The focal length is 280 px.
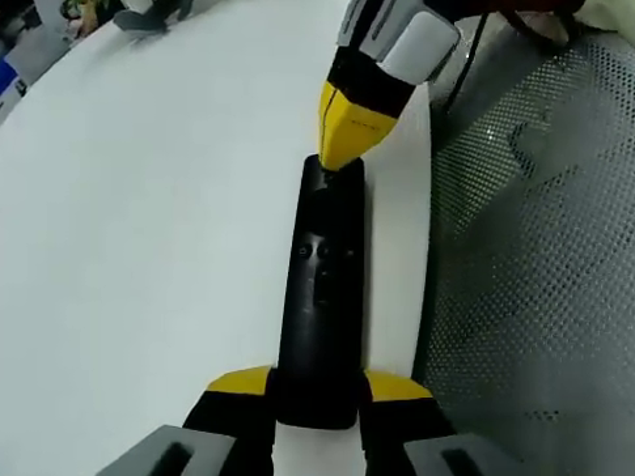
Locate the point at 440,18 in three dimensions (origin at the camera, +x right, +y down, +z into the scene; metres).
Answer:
(0.042, -0.074, 0.065)

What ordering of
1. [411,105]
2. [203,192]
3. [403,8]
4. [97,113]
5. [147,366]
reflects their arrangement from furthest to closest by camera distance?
[97,113]
[411,105]
[203,192]
[147,366]
[403,8]

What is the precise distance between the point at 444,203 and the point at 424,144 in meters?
0.050

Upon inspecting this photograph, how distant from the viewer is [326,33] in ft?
0.905

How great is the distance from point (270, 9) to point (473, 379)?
52.6 centimetres

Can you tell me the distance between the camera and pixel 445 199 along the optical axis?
0.548ft

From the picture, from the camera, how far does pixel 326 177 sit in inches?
5.55

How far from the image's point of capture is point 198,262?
0.152 meters

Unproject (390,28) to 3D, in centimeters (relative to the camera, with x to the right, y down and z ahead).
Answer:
(2.6, -7.6, 7.7)

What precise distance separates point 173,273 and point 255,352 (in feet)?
0.223

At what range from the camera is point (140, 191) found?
0.176m

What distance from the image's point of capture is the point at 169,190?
175 millimetres

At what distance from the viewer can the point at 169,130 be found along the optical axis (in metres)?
0.204

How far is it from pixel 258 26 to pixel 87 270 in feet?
1.188

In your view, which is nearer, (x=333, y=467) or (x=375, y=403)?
(x=375, y=403)

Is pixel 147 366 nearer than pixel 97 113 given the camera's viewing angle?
Yes

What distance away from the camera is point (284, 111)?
20.5cm
